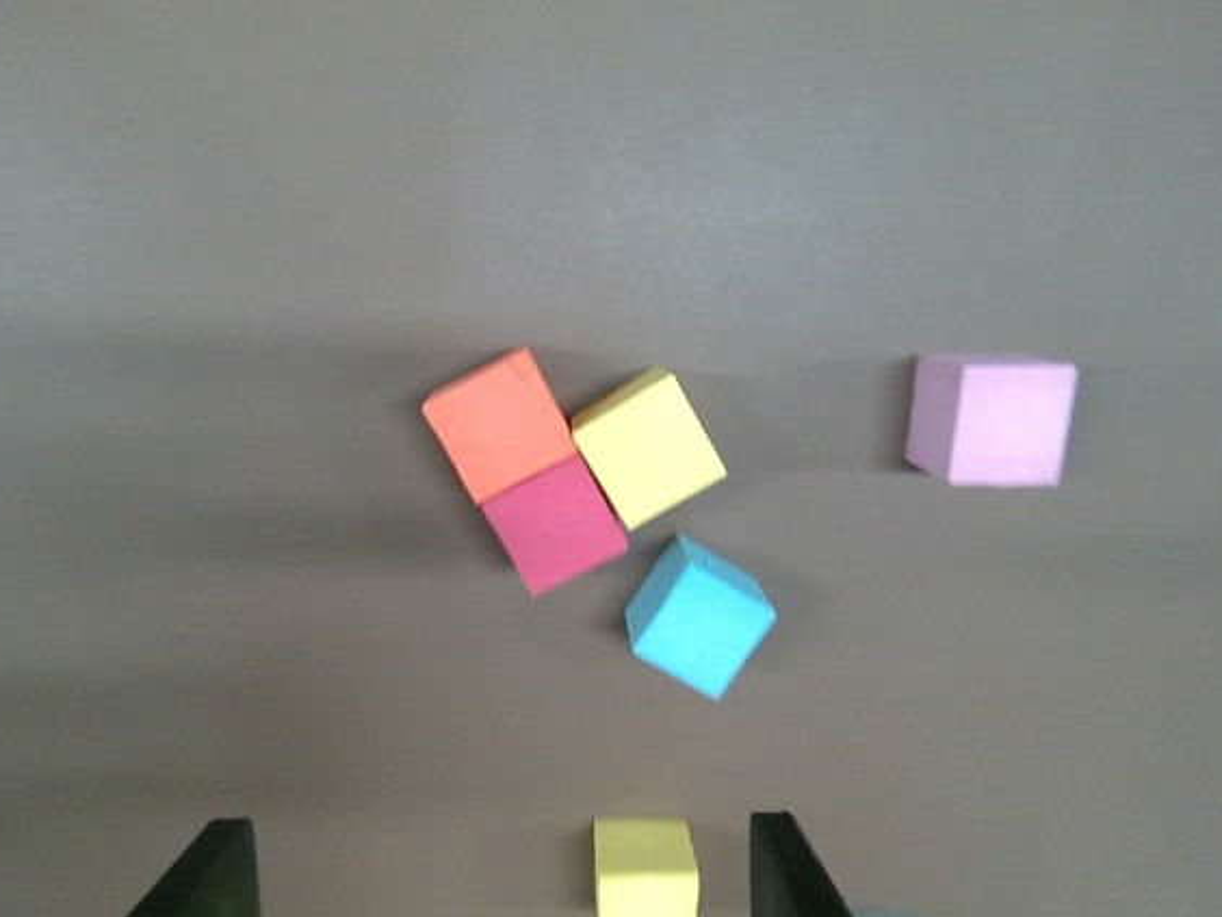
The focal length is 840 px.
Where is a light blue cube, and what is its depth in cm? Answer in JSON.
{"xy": [700, 612], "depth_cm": 46.7}
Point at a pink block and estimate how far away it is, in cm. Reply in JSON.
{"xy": [557, 525], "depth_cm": 45.4}
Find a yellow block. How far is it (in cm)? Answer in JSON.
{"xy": [644, 855], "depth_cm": 54.1}
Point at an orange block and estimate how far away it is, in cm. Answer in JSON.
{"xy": [499, 421], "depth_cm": 43.8}
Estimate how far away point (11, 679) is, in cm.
54.2
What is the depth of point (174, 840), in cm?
57.6
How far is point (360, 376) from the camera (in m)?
0.490
